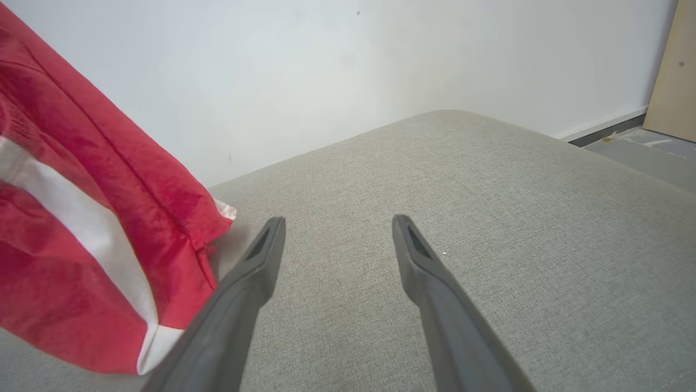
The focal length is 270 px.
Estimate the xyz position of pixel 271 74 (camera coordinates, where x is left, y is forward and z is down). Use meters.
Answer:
(0.170, 0.572, -0.310)

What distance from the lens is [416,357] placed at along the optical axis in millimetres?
168

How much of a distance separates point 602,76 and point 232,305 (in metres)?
1.085

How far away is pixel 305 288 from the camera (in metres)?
0.226

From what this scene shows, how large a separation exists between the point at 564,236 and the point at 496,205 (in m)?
0.059

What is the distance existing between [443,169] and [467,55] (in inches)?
19.42

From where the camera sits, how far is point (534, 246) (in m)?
0.207

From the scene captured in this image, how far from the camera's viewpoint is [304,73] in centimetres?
58.5

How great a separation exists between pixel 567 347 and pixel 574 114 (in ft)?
2.958

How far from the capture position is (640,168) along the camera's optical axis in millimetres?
664

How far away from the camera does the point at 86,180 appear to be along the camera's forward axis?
18.0 cm

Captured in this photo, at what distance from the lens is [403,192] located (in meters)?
0.294

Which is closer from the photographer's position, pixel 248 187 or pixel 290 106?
pixel 248 187

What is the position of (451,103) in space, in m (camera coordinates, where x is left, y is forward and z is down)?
(-0.264, 0.676, -0.292)

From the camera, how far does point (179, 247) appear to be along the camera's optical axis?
0.774 feet

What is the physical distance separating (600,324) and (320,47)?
634 mm

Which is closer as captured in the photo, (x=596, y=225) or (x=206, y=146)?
(x=596, y=225)

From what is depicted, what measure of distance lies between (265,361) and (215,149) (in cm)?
57.0

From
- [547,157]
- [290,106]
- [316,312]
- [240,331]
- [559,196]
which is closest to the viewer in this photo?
[240,331]

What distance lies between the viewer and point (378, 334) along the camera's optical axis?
18.4 centimetres

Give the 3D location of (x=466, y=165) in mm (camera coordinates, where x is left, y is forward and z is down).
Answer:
(-138, 310, -60)

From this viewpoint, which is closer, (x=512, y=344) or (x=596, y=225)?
(x=512, y=344)

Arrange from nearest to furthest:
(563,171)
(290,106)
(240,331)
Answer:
(240,331) → (563,171) → (290,106)
